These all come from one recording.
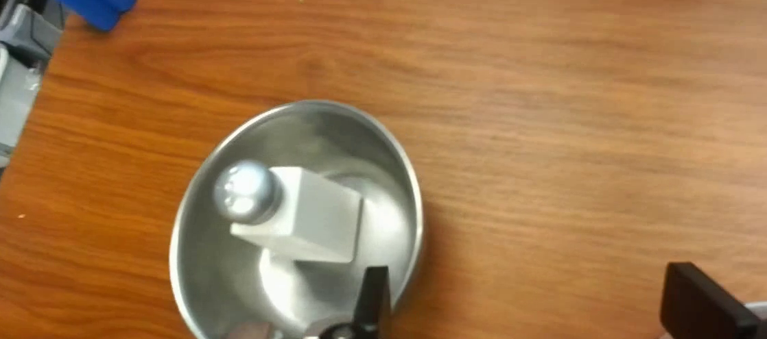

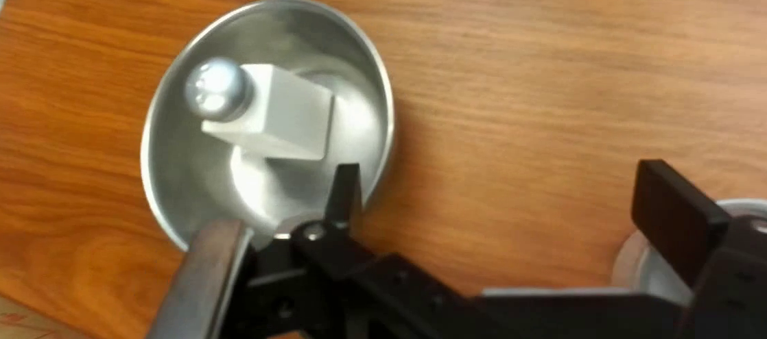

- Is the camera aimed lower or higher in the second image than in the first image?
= lower
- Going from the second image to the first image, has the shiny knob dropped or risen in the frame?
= dropped
